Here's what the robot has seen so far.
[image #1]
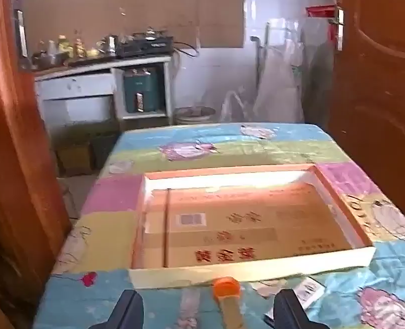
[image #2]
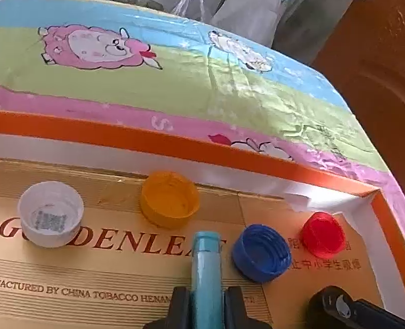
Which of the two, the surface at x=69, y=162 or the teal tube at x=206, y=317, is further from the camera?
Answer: The surface at x=69, y=162.
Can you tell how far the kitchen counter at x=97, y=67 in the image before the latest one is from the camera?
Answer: About 1.7 meters.
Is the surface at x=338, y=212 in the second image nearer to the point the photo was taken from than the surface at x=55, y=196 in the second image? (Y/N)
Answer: N.
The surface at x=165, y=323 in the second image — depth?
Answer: About 0.1 meters.
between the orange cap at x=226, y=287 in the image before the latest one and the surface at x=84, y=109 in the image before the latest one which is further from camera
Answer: The surface at x=84, y=109 in the image before the latest one.
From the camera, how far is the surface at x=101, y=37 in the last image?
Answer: About 0.3 meters.
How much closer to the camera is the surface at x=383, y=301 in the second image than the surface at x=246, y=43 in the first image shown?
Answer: 2.0 meters.
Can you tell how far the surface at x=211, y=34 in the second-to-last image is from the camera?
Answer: About 2.1 meters.
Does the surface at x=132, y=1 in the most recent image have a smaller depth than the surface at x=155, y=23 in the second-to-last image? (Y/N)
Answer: Y.
